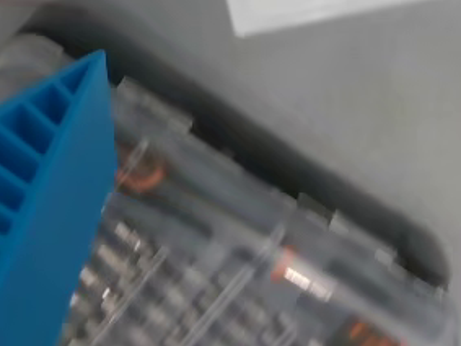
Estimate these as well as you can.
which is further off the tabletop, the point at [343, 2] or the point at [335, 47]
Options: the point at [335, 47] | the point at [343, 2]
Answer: the point at [343, 2]
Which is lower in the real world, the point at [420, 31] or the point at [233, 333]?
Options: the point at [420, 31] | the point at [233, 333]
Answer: the point at [420, 31]
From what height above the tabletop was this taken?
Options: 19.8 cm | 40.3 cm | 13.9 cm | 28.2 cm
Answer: 28.2 cm
